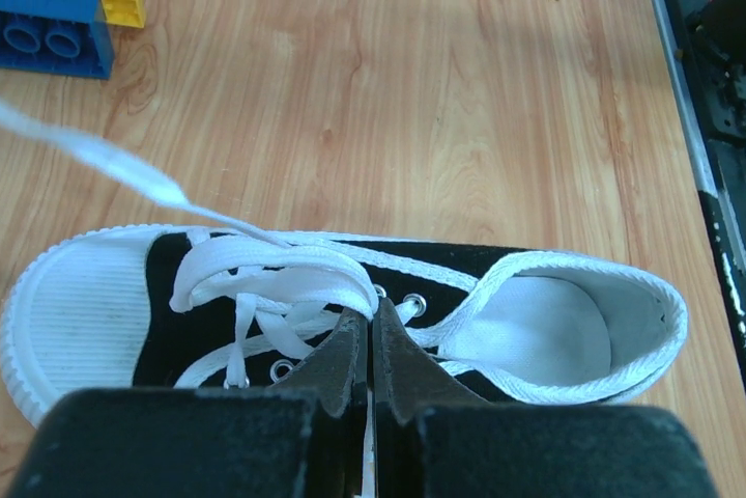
Suppose the shoe at (x=152, y=305) stays put and the blue brick at (x=30, y=35) gets nudged toward it. Seen from the camera, does the blue brick at (x=30, y=35) slide right or left?
Answer:
Right
In pixel coordinates, is x of the shoe at (x=152, y=305) minus x of the blue brick at (x=30, y=35) negative or positive?
Answer:
Positive
Would a line sliding down from the top of the photo reach the blue brick at (x=30, y=35) before the shoe at (x=152, y=305)?
Answer:
Yes
